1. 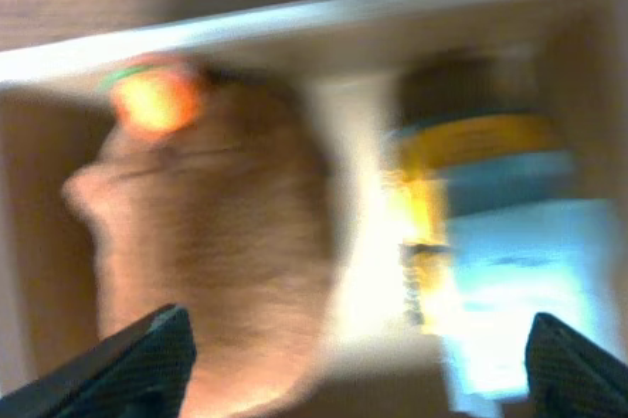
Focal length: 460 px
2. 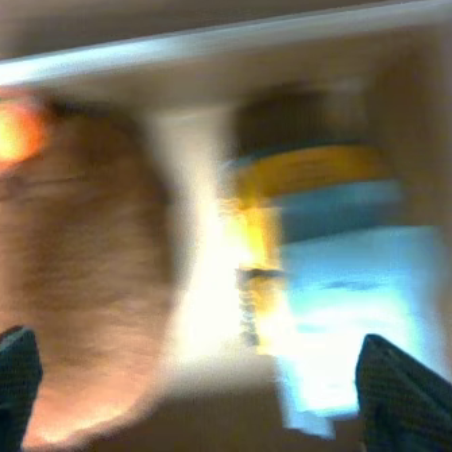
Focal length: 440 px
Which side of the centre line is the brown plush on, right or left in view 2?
Left.
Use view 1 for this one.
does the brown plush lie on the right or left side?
Left.
